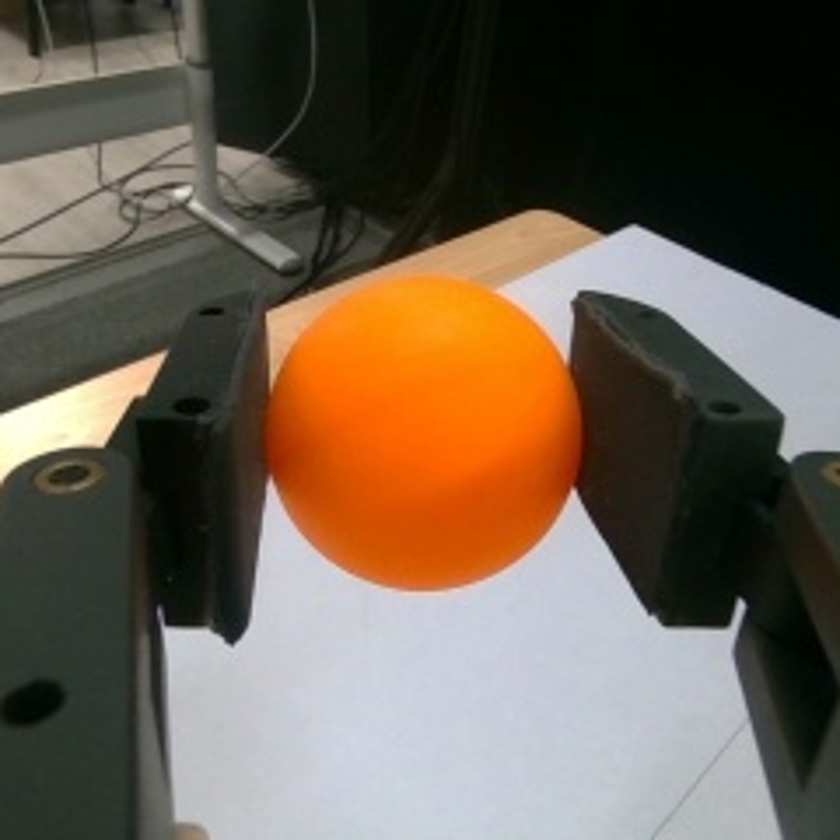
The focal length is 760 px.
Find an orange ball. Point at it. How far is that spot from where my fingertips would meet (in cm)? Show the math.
Where the fingertips would meet: pixel (404, 387), depth ≈ 10.8 cm
Orange ball: pixel (425, 418), depth ≈ 9.8 cm
Ahead = object depth - fingertip depth = 9.8 - 10.8 = -1.0 cm
Right of the fingertips ≈ 0.2 cm
Down from the fingertips ≈ 0.4 cm
Straight-line distance = sqrt(ahead^2 + right^2 + down^2) = sqrt((-1.0)^2 + 0.2^2 + 0.4^2) = 1.1 cm
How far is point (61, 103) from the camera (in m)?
1.695
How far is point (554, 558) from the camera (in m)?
0.381
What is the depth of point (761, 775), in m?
0.301
